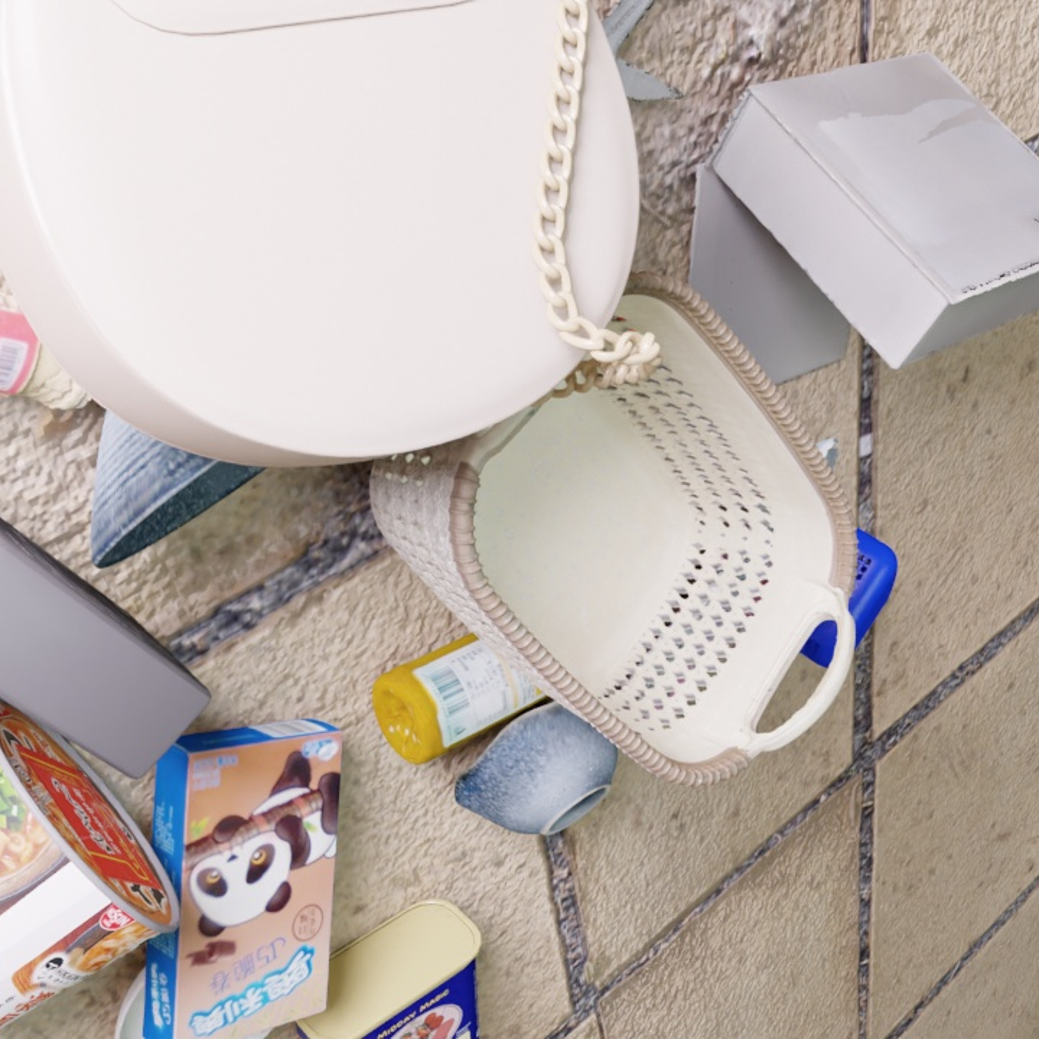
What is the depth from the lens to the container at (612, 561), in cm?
65.2
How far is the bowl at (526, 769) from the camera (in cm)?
78.0
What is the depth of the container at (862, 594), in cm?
92.0
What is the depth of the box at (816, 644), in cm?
83.3
